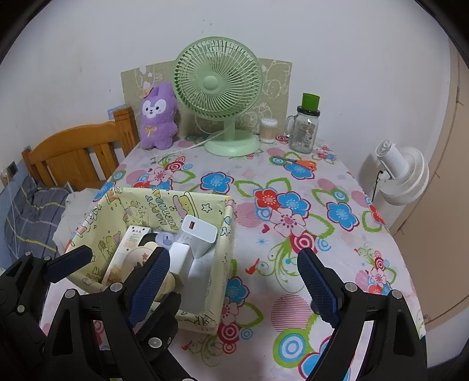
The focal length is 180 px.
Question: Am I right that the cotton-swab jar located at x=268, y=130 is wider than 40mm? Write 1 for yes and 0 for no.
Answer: 1

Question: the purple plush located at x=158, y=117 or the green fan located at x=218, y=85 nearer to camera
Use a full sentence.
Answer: Of the purple plush located at x=158, y=117 and the green fan located at x=218, y=85, the camera is closer to the green fan.

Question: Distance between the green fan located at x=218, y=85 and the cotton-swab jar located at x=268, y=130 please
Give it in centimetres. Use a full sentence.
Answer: The green fan located at x=218, y=85 and the cotton-swab jar located at x=268, y=130 are 26.2cm apart.

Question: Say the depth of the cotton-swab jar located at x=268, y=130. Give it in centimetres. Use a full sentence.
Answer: The depth of the cotton-swab jar located at x=268, y=130 is 54.6cm.

